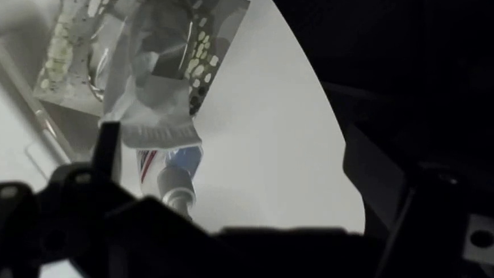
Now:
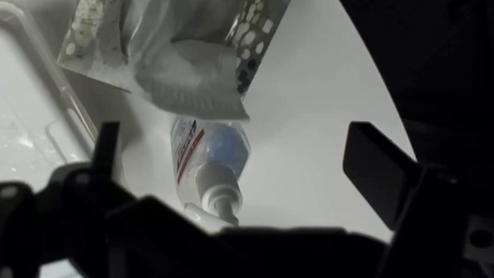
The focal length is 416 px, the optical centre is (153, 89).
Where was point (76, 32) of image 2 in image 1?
[49, 69]
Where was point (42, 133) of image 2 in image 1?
[21, 153]
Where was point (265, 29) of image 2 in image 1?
[212, 63]
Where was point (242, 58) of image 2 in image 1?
[193, 86]
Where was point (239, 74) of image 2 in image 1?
[191, 99]
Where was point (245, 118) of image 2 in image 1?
[198, 140]
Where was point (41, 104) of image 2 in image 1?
[20, 129]
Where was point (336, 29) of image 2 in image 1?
[277, 38]
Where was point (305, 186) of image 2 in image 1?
[253, 171]
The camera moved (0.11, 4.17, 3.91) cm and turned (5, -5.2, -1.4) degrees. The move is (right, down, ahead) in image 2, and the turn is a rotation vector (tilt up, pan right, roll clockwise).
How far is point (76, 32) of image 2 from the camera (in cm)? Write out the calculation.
In image 1: (49, 69)
Lens distortion: small
Corrected for the turn = (49, 69) rotated by (-5, 5.2, 1.4) degrees = (88, 103)
Shift in y = 103 - 32 = 71 px
Pixels from centre = 103 - 89 = 14 px
Depth = (focal length * move down - pixels from centre * move ahead) / shift = (416 * 4.17 - 14 * 3.91) / 71 = (1734.72 - 54.74) / 71 = 1679.98 / 71 = 23.7 cm
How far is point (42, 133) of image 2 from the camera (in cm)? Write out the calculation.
In image 1: (21, 153)
Lens distortion: small
Corrected for the turn = (21, 153) rotated by (-5, 5.2, 1.4) degrees = (58, 186)
Shift in y = 186 - 133 = 53 px
Pixels from centre = 186 - 89 = 97 px
Depth = (focal length * move down - pixels from centre * move ahead) / shift = (416 * 4.17 - 97 * 3.91) / 53 = (1734.72 - 379.27) / 53 = 1355.45 / 53 = 25.6 cm
